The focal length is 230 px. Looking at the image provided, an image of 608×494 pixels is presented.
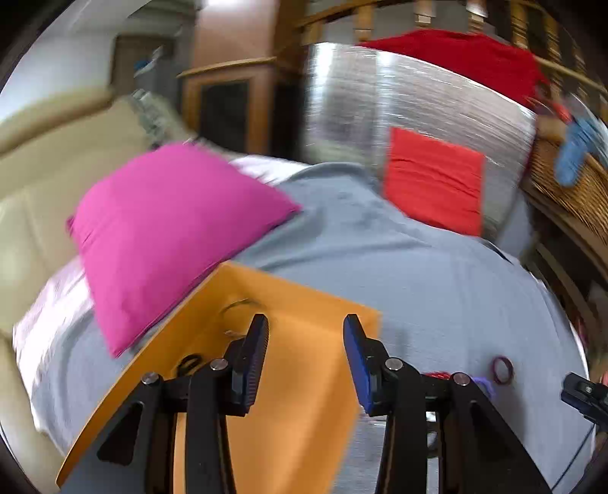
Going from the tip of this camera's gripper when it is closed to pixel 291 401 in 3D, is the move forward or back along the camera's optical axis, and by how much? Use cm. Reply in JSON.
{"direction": "forward", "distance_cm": 7.7}

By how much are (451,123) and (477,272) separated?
2.111 ft

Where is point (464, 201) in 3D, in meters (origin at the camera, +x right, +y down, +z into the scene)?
(0.573, -0.211, 0.665)

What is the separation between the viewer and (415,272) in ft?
1.346

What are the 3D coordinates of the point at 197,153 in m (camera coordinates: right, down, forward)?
(-0.215, -0.219, 0.403)

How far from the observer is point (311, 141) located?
3.047ft

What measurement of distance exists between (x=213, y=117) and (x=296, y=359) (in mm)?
960

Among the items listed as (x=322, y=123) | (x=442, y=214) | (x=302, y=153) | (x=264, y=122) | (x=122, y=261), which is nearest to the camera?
(x=122, y=261)

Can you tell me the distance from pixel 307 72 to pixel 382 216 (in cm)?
73.1

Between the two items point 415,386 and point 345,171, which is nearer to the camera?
point 415,386

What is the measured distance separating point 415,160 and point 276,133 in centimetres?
55.4

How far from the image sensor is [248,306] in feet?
0.994

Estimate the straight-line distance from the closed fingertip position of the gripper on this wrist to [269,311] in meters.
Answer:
0.178

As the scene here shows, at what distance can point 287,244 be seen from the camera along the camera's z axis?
0.416 metres

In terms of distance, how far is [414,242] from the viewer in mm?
494

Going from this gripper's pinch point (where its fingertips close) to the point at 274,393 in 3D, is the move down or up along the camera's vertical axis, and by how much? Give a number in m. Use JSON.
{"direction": "down", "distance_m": 0.102}

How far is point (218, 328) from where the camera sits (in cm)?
27.0

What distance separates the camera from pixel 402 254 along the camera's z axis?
0.456 metres

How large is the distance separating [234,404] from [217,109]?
1.017 meters

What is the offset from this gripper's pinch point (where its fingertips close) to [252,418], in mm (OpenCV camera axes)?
(-50, 119, 57)

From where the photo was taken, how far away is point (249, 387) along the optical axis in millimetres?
74

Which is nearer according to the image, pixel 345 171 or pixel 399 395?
pixel 399 395

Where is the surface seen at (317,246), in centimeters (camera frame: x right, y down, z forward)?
(2.7, -2.9, 44.6)

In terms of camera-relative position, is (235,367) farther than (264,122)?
No

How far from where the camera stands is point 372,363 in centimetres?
8.1

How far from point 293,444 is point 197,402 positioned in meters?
0.170

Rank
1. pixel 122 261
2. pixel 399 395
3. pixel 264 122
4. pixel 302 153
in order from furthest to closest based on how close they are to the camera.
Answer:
1. pixel 302 153
2. pixel 264 122
3. pixel 122 261
4. pixel 399 395
